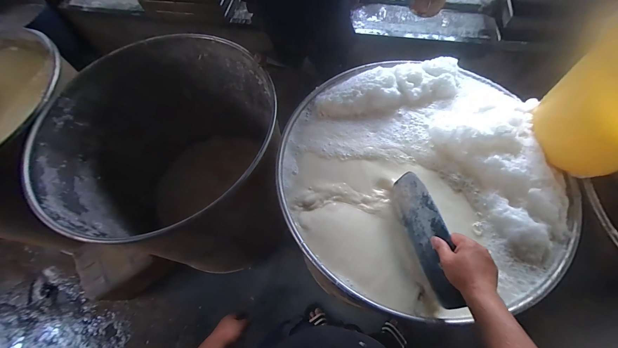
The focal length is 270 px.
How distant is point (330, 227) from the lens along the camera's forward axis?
2.366ft

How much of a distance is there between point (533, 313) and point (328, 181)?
2.296 ft

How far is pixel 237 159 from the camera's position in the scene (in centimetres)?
175.6

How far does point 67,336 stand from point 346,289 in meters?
1.311

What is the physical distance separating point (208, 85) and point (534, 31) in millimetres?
1664

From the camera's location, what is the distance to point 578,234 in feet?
2.122

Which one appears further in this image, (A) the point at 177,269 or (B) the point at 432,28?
(B) the point at 432,28

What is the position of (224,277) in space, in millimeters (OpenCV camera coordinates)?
(-422, 514, 1322)

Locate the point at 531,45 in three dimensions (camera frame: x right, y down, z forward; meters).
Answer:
(1.151, -0.665, 1.374)

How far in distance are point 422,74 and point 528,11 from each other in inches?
36.28

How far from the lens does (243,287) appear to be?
51.46 inches

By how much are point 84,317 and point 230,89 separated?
122.7cm

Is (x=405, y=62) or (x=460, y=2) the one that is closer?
(x=405, y=62)

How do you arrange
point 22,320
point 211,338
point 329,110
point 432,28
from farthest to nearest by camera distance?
point 432,28 → point 22,320 → point 329,110 → point 211,338

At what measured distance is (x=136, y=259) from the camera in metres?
1.138

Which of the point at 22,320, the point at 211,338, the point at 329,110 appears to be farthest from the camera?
the point at 22,320

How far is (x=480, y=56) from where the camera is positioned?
1.530 metres

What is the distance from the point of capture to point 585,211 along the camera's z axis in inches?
27.63

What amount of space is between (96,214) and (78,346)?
0.695m

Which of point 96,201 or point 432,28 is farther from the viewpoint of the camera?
point 432,28

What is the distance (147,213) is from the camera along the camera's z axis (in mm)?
1356

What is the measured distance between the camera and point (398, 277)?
0.668m

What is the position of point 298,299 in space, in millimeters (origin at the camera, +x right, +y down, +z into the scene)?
(-49, 615, 1303)
